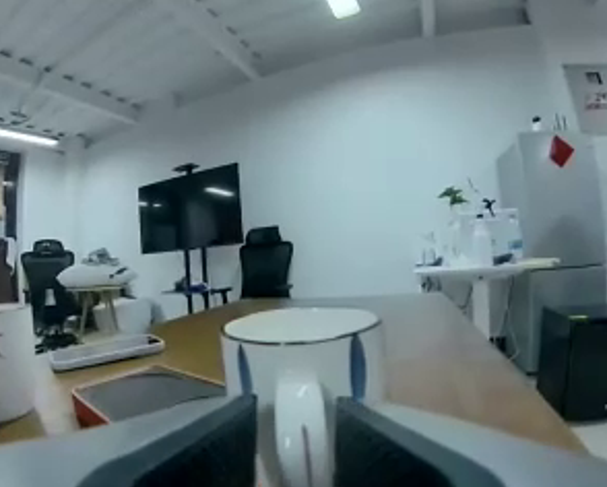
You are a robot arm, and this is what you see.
The distance from the camera to the spot at pixel (403,81) is 2.52 metres.
Along the camera's viewing axis, the spot at pixel (292,275) is 2.83 metres out.
The spot at pixel (259,236) appears at a camera distance of 2.76 metres.
Depth comparison of the spot at pixel (149,242) and the spot at pixel (184,29): the farther is the spot at pixel (149,242).
